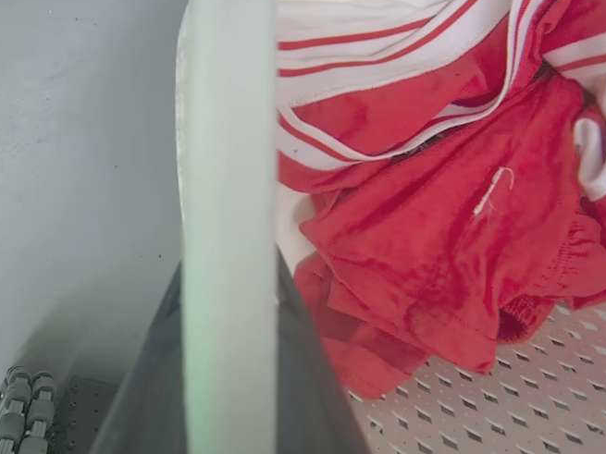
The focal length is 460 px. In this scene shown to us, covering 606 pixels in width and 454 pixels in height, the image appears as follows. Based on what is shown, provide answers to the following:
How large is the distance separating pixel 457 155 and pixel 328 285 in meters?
0.094

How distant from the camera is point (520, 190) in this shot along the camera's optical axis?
0.247 meters

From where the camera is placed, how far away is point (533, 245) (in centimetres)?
24.2

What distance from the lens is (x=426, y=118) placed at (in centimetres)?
23.9

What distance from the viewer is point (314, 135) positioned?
0.227 meters

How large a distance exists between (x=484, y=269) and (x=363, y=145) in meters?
0.088

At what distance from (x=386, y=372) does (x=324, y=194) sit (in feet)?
0.320

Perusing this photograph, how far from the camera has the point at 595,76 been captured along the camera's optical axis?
23.2 cm

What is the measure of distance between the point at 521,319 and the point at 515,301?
0.46 inches

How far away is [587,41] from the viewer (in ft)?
0.742

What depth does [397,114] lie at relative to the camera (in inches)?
9.30

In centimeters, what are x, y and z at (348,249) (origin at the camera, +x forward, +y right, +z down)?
(24.0, 2.3, 1.1)

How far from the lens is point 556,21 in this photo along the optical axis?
0.752ft

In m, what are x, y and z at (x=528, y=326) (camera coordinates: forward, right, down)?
(0.260, 0.121, 0.054)

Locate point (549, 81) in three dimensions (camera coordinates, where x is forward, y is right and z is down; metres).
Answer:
(0.247, 0.126, -0.075)

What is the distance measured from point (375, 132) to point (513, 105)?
0.076 meters

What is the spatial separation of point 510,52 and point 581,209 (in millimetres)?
87

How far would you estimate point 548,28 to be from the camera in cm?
23.3
